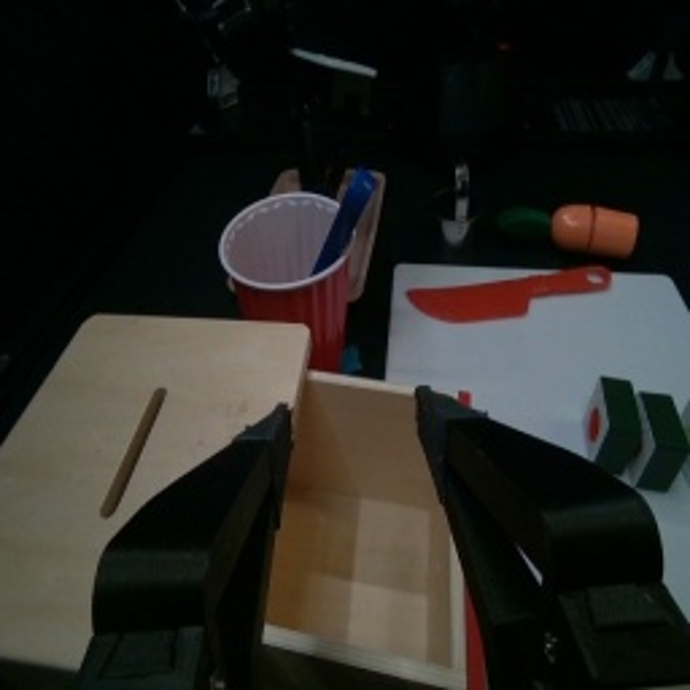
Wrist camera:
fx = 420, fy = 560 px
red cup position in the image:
(278, 257)
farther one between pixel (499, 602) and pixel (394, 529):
pixel (394, 529)
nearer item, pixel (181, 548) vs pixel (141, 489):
pixel (181, 548)
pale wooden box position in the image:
(163, 459)
